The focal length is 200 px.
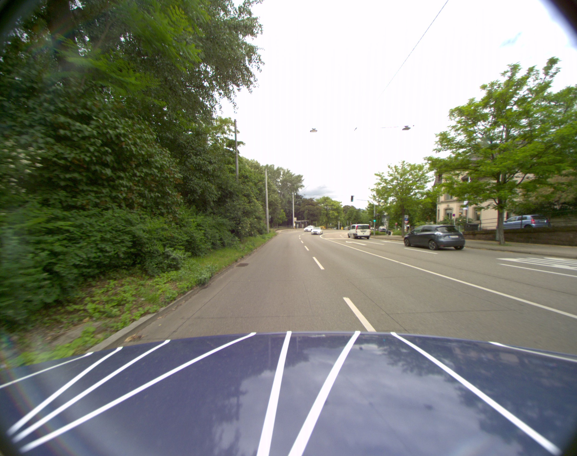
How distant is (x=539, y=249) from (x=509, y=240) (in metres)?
4.02

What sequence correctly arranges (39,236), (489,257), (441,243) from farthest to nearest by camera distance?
(441,243) > (489,257) > (39,236)

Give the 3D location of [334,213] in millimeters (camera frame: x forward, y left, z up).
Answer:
(69219, -15273, 5632)

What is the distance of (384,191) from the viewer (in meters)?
23.4

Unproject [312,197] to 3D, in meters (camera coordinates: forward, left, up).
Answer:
(70.85, -7.87, 11.34)

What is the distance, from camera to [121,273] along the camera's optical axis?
488cm

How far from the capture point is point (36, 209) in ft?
12.5

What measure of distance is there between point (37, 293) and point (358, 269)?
801 centimetres

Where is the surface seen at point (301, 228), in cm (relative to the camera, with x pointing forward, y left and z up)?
(6710, -404, 73)

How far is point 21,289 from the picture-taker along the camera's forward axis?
2.58 meters

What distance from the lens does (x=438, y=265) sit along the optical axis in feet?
27.0

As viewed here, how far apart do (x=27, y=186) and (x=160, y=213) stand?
2.71m

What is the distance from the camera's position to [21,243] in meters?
3.04

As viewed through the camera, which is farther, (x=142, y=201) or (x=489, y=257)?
(x=489, y=257)

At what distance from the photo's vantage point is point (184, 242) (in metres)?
6.46

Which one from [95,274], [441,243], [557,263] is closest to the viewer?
[95,274]

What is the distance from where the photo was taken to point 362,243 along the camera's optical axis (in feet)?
64.5

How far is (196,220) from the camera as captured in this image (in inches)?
328

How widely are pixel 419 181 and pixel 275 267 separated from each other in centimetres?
2226

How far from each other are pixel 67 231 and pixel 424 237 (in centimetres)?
1525

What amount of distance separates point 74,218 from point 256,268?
18.4ft

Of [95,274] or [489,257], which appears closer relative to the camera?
[95,274]

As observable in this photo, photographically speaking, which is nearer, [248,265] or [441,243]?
[248,265]
